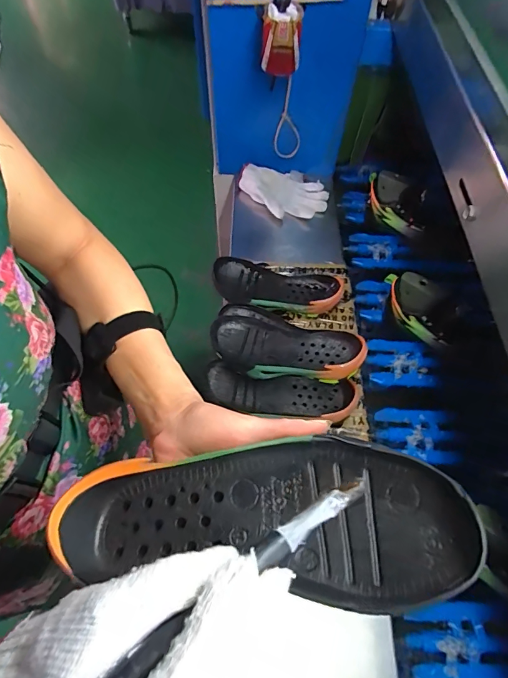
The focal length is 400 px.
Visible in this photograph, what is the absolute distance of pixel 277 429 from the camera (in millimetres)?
280

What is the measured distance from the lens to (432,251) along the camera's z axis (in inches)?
33.02

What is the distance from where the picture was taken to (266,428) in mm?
282

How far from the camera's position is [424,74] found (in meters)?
0.601

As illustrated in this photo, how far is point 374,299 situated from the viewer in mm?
809

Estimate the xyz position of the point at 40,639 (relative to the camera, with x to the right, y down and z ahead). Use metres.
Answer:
(-0.099, 0.139, 0.183)

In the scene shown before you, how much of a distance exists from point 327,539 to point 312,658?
337mm

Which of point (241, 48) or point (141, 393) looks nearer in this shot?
point (141, 393)

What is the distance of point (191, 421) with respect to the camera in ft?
0.983

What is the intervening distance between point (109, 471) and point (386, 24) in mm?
838

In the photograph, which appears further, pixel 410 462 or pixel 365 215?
pixel 365 215

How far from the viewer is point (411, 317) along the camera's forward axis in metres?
0.715

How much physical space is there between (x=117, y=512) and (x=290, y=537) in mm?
133

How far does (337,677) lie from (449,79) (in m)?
0.776

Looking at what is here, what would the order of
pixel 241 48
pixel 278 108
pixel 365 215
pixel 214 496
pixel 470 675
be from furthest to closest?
pixel 365 215 > pixel 278 108 > pixel 241 48 > pixel 470 675 > pixel 214 496

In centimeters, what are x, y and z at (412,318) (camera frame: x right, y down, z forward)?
(28.5, -3.8, 71.4)

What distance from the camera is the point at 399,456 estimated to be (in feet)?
0.796

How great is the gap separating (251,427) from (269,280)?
0.507m

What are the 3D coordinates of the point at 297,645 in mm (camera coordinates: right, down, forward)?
(47, 331, 429)

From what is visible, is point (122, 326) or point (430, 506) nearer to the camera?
point (430, 506)

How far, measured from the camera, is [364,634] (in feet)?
1.681

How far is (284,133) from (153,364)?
71.2 centimetres

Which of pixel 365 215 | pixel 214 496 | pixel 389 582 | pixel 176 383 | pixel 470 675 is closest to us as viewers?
pixel 389 582
